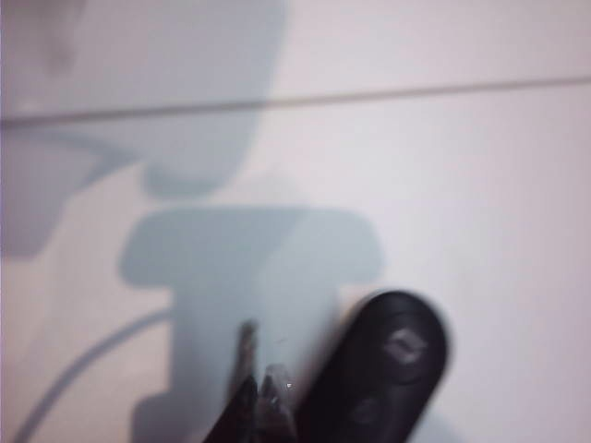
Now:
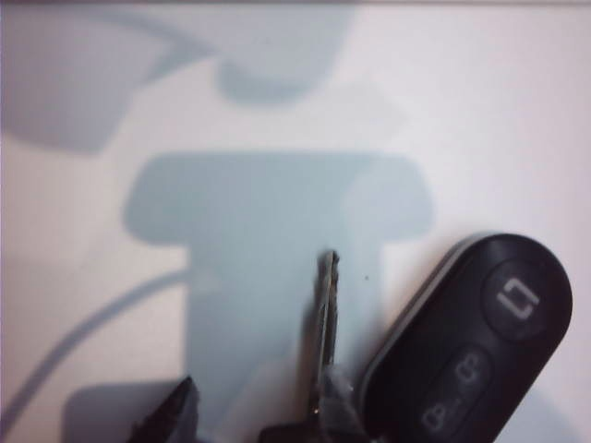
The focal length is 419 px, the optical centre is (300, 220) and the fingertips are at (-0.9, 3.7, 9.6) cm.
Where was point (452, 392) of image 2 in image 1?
[353, 432]
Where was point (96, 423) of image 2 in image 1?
out of view
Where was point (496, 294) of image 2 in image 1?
[386, 344]
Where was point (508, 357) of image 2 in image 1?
[398, 398]
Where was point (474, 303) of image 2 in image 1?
[368, 353]
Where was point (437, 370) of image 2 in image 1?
[339, 417]
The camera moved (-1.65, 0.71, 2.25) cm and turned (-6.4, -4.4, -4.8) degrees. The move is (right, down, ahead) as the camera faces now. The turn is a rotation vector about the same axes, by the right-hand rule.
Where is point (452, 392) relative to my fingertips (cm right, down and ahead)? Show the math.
Same point in image 1: (353, 432)
Lens distortion: small
With the camera's turn undone = (353, 432) rotated by (6.4, 4.4, 4.8) degrees = (367, 383)
Shift in x = 367 - 452 = -85 px
Pixels from centre = 367 - 300 = 67 px
Depth = (focal length * move right - pixels from centre * move ahead) / shift = (419 * (-1.65) - 67 * 2.25) / (-85) = (-691.35 - 150.75) / (-85) = -842.1 / (-85) = 9.9 cm
Right of the camera = (x - centre x) * depth / focal length = (452 - 300) * 9.9 / 419 = 3.6 cm
Down from the camera = (y - centre y) * depth / focal length = (392 - 220) * 9.9 / 419 = 4.1 cm
Offset = (right, down, depth) - fingertips = (3.6, 4.1, 9.9) - (-0.9, 3.7, 9.6) = (4.5, 0.4, 0.3) cm
Between the fingers? maybe
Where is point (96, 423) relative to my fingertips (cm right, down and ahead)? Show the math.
Same point in image 1: out of view, so can't triangulate
Depth by eye ≈ 10.8 cm
Right of the camera = (x - centre x) * depth / focal length = (96 - 300) * 10.8 / 419 = -5.3 cm
Down from the camera = (y - centre y) * depth / focal length = (423 - 220) * 10.8 / 419 = 5.2 cm
Offset = (right, down, depth) - fingertips = (-5.3, 5.2, 10.8) - (-0.9, 3.7, 9.6) = (-4.4, 1.5, 1.2) cm
Between the fingers? no
